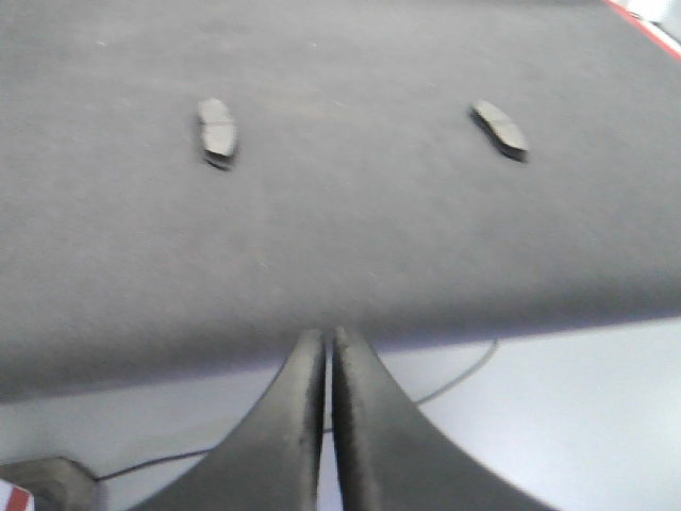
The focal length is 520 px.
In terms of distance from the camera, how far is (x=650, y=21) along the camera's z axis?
2.857 feet

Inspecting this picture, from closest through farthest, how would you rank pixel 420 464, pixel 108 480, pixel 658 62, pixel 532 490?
pixel 420 464
pixel 658 62
pixel 108 480
pixel 532 490

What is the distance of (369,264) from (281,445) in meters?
0.410

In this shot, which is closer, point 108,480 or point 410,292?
point 410,292

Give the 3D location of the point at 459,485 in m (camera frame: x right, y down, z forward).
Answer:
(0.015, 0.030, 0.062)

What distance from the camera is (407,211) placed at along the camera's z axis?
533 millimetres

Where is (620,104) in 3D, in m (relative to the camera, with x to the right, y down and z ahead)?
(0.408, -0.177, 0.737)

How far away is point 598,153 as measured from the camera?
0.646 metres

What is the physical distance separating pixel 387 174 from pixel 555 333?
0.230 m

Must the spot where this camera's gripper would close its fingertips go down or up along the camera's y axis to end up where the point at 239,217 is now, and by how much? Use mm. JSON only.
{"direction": "up", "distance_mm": 44}

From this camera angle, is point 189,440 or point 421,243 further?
point 189,440

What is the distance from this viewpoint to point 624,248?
1.758ft

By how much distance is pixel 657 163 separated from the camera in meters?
0.646

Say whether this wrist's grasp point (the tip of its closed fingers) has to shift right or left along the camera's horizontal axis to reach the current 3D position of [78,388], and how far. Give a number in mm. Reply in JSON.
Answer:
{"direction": "left", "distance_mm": 185}

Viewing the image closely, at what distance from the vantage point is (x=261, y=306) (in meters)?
0.439

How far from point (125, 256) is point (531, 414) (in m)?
1.153

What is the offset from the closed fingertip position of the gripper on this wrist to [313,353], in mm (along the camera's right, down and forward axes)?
(-3, -6, -19)

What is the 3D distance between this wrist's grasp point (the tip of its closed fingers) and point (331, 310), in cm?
32.8

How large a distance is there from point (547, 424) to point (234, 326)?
1111 millimetres

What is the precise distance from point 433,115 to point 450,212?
175mm

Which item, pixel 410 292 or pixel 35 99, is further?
pixel 35 99

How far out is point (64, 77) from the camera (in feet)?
2.035

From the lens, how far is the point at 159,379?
0.408 metres

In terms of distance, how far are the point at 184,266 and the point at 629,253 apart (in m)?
0.435

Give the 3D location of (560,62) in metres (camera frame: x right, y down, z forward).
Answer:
(0.355, -0.260, 0.809)

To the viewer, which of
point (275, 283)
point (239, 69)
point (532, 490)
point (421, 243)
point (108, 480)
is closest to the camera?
point (275, 283)

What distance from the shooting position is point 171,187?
515mm
